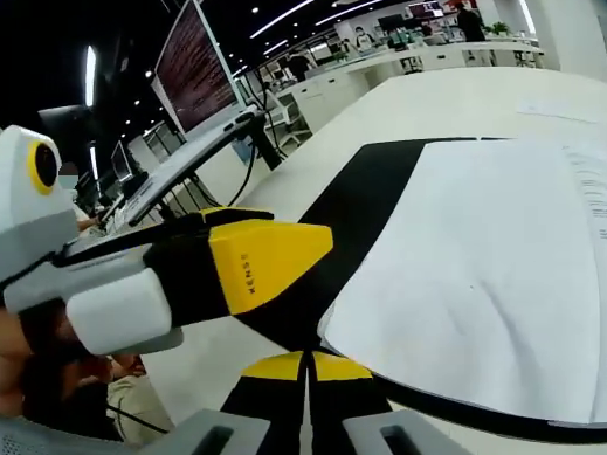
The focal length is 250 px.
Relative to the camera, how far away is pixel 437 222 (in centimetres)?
18.2

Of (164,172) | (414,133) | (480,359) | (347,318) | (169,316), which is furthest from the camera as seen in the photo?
(164,172)

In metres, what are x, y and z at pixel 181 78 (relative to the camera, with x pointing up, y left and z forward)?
(0.325, 0.256, 0.413)

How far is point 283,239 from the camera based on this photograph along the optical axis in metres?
0.083

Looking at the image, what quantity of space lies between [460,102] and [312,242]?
0.493m

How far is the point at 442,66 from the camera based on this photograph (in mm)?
1518

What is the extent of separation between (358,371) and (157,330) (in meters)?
0.073

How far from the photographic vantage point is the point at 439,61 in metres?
1.513

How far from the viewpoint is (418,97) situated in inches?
19.27

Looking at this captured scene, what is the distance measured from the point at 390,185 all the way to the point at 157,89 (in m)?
5.455

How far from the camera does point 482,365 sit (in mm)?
87

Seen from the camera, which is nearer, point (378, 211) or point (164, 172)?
point (378, 211)

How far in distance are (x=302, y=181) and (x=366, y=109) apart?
0.340 m

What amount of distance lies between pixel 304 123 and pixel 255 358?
3.145 m

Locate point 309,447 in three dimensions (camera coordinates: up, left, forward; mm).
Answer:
(-124, -4, 99)

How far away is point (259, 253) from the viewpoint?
7.8cm

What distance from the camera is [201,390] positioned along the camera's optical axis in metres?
0.161

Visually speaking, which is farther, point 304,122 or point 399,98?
point 304,122

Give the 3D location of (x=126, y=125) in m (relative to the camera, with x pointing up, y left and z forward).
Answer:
(2.369, 3.884, 4.124)

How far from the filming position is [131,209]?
28.3cm

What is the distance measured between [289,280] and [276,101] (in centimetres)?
315.8

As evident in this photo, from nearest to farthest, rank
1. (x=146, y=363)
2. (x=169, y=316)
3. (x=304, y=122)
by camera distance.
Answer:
(x=169, y=316)
(x=146, y=363)
(x=304, y=122)

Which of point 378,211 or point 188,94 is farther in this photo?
point 188,94
